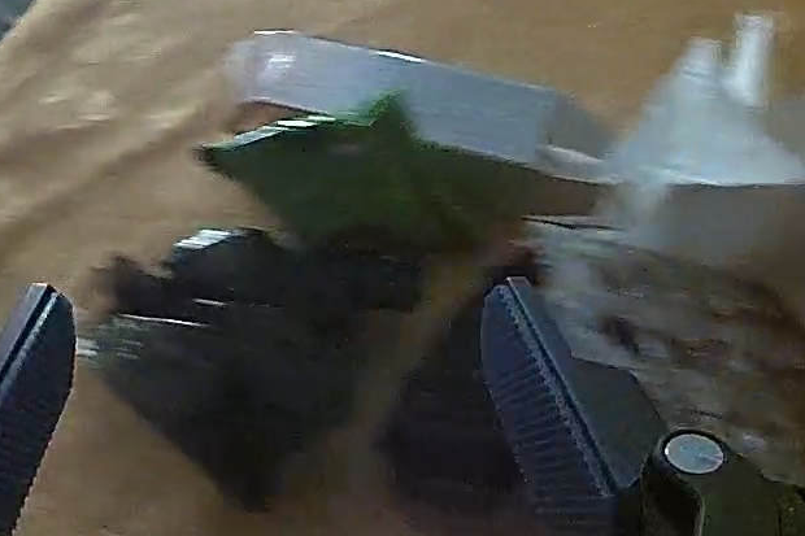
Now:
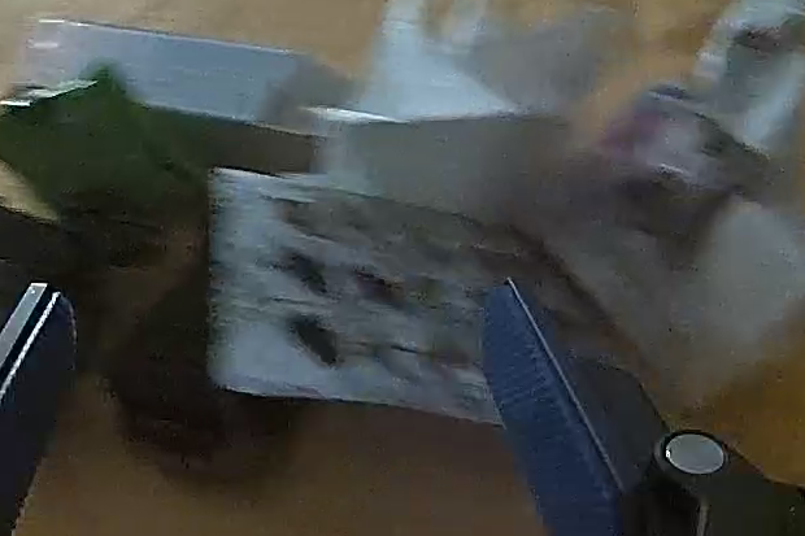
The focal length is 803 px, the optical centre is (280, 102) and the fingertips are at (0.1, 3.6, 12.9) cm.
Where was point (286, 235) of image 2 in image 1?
[602, 296]
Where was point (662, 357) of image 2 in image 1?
out of view
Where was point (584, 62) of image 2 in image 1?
out of view
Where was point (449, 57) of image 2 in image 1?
[754, 122]
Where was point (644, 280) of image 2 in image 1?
out of view
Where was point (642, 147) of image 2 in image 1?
out of view
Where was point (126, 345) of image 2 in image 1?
[399, 397]
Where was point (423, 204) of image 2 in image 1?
[702, 263]
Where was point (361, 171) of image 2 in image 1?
[660, 230]
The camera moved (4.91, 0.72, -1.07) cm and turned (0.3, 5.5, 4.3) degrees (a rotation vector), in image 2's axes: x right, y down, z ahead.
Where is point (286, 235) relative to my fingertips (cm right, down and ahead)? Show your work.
Match in image 1: (602, 296)
Lens distortion: too large to triangulate
Estimated depth ≈ 15.8 cm
Right of the camera = (x - centre x) * depth / focal length = (286 - 280) * 15.8 / 803 = 0.1 cm
Down from the camera = (y - centre y) * depth / focal length = (235 - 102) * 15.8 / 803 = 2.6 cm
Offset = (right, down, depth) - fingertips = (0.1, 2.6, 15.8) - (0.1, 3.6, 12.9) = (0.0, -1.0, 2.9) cm
Would the fingertips close on that exact spot? no
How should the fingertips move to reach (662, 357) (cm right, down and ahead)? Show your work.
Match in image 1: out of view, so can't triangulate
Estimated depth ≈ 16.0 cm
Right of the camera ≈ 8.6 cm
Down from the camera ≈ 5.8 cm
Offset = (right, down, depth) - fingertips = (8.6, 5.8, 16.0) - (0.1, 3.6, 12.9) = (8.5, 2.2, 3.1) cm
Would the fingertips close on that exact spot? no
